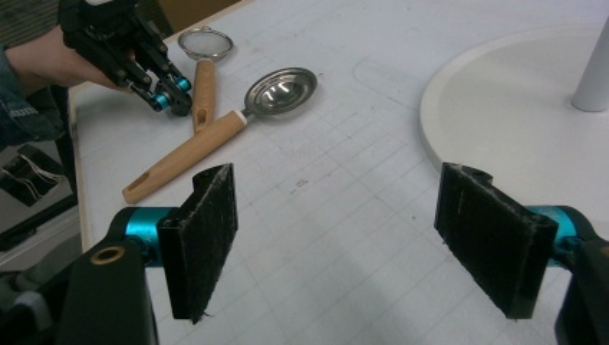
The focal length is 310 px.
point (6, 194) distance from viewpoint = 1.511 meters
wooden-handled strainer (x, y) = (204, 68)
